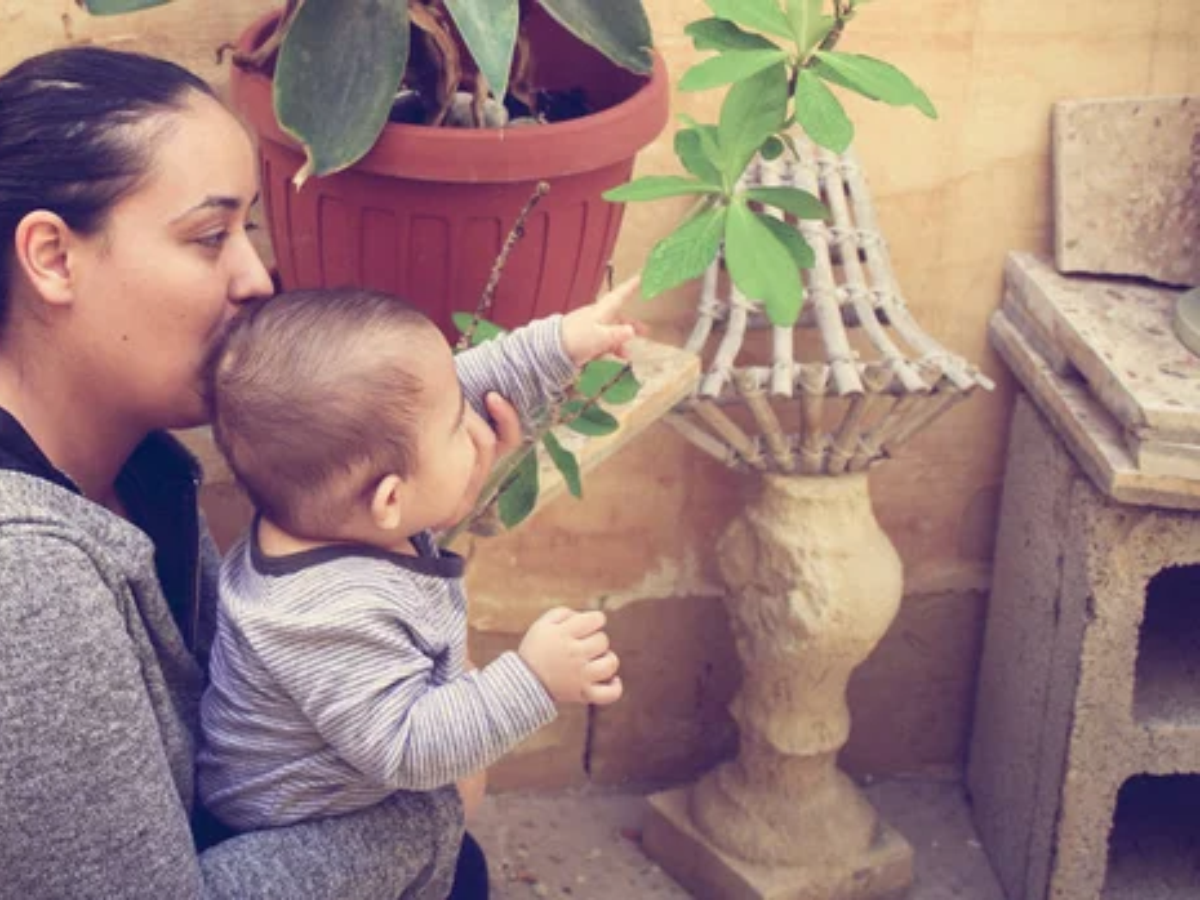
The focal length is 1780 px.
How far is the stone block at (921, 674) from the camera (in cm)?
263.1
